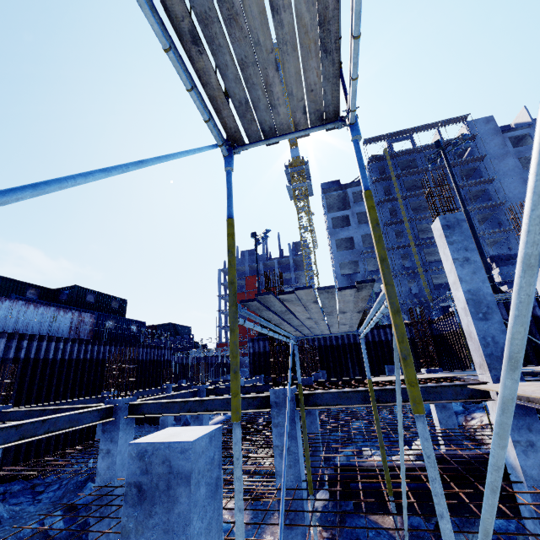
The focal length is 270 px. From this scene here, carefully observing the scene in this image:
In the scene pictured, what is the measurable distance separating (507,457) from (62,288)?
29.1 m

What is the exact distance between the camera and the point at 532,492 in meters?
4.93

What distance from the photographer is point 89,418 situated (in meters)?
7.05

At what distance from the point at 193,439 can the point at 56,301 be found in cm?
2721

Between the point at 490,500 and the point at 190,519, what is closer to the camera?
the point at 490,500

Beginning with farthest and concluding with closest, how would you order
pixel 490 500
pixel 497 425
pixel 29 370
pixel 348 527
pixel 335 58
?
pixel 29 370 > pixel 348 527 > pixel 335 58 > pixel 490 500 > pixel 497 425

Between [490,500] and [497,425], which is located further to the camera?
[490,500]

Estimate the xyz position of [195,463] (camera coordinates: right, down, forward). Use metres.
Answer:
(-0.61, 1.59, 2.22)

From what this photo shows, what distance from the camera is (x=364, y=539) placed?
24.8 feet

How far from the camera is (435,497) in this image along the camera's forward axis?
1896 mm

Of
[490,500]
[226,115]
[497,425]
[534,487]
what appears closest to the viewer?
[497,425]

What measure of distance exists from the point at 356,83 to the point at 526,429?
23.9 ft

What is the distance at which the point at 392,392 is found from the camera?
21.3ft

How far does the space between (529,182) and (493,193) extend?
5127 cm

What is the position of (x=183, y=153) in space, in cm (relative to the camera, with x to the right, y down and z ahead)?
(-72, -96, 224)

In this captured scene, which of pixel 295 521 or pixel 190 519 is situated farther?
pixel 295 521

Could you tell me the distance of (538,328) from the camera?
542 inches

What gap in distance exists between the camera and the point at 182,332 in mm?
45500

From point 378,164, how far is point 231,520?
48.8m

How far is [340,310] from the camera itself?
11.4 ft

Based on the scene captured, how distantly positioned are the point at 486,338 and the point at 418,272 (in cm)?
3550

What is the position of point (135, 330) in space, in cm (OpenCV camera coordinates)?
(-1279, 573, 2566)

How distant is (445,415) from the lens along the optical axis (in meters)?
9.91
